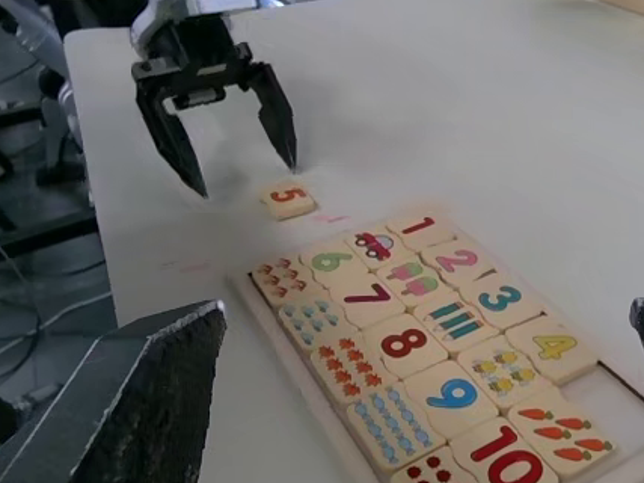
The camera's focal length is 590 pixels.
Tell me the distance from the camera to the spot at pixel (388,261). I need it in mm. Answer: 316 millimeters from the camera.
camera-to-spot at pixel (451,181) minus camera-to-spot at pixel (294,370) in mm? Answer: Roughly 123 millimeters.
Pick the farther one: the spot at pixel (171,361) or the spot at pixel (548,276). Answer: I'd go with the spot at pixel (548,276).
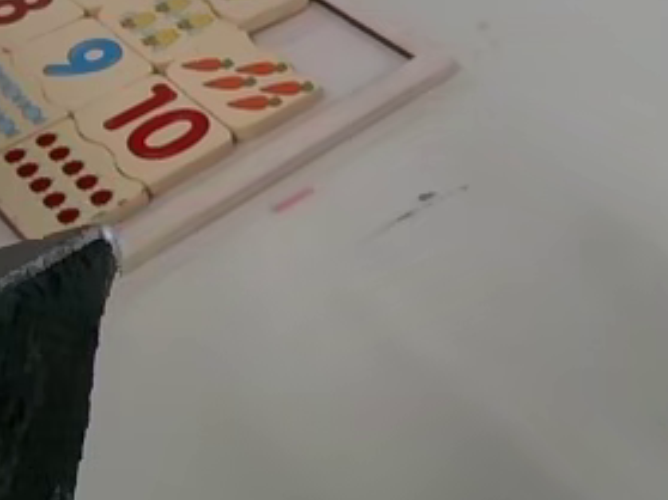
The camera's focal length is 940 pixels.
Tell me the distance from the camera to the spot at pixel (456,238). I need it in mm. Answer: 211 millimeters from the camera.
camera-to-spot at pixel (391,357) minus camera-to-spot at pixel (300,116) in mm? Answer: Roughly -50 millimeters.
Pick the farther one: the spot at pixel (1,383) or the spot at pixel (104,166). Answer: I'd go with the spot at pixel (104,166).
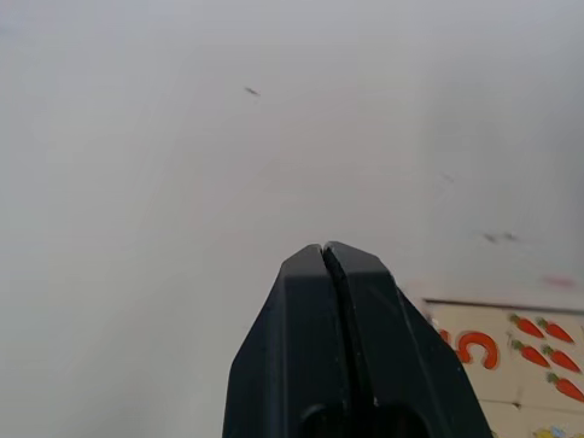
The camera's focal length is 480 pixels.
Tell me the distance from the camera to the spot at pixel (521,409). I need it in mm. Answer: 163 millimeters from the camera.
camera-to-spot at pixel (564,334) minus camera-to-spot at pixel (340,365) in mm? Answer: Roughly 118 millimeters.
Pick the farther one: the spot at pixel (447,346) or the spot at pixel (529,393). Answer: I'd go with the spot at pixel (529,393).
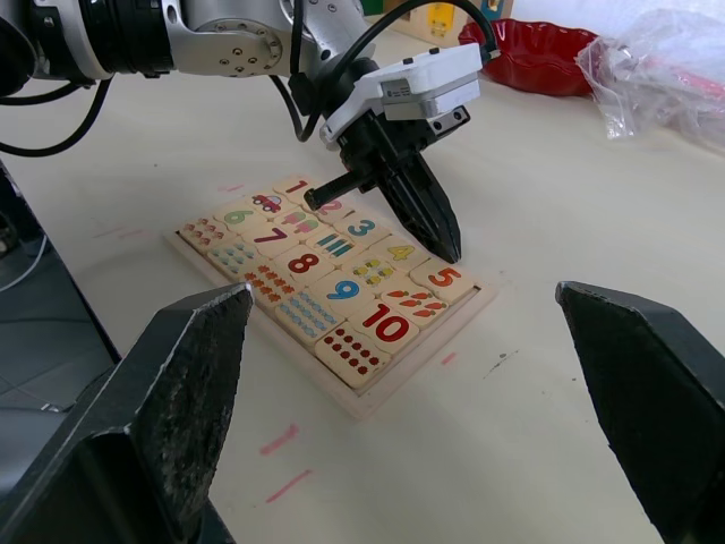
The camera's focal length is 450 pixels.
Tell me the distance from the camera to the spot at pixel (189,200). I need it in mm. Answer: 351 millimeters from the camera.
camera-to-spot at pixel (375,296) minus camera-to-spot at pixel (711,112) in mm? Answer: Roughly -158 millimeters.
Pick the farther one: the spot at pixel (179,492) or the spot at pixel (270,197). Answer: I'd go with the spot at pixel (270,197).
